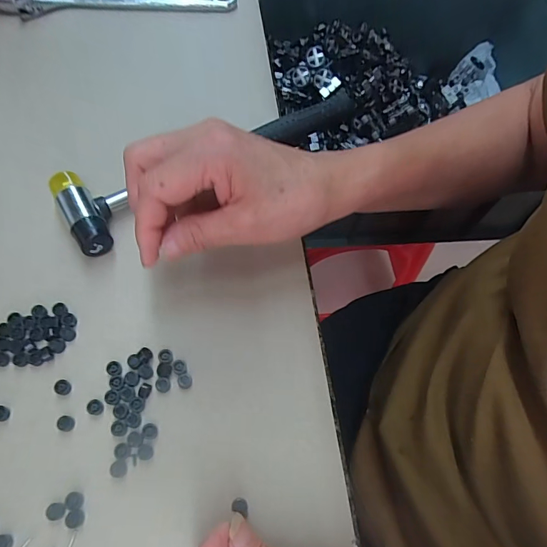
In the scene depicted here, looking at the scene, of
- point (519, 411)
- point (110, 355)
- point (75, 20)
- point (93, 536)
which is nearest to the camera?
point (93, 536)

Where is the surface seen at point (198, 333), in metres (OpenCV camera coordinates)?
(-0.050, 0.041, 0.259)

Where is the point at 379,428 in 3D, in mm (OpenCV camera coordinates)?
(77, 115, 286)

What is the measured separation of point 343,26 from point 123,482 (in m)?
0.639

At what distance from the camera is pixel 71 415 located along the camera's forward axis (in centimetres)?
22.5

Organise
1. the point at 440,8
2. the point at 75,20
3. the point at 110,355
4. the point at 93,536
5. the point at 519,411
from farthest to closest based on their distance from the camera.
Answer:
1. the point at 440,8
2. the point at 75,20
3. the point at 110,355
4. the point at 519,411
5. the point at 93,536

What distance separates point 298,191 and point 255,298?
85 mm

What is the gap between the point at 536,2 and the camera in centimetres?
66.6

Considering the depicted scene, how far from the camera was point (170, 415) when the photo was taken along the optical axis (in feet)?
0.754

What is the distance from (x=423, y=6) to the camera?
647 mm

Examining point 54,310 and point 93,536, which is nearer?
point 93,536

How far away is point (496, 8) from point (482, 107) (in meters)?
0.479

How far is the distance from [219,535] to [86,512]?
86 millimetres

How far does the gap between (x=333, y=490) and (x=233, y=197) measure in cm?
17.7

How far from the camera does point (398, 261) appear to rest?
0.838 metres

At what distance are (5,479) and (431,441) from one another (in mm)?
259

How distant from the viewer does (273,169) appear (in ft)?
0.730

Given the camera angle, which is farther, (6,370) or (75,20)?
(75,20)

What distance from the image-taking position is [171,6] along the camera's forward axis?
416mm

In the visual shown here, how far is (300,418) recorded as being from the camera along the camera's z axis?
240mm

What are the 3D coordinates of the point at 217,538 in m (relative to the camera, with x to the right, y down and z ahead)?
(-0.026, 0.121, 0.168)

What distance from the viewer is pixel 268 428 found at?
0.234 meters

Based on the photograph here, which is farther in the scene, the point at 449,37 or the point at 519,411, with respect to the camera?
the point at 449,37
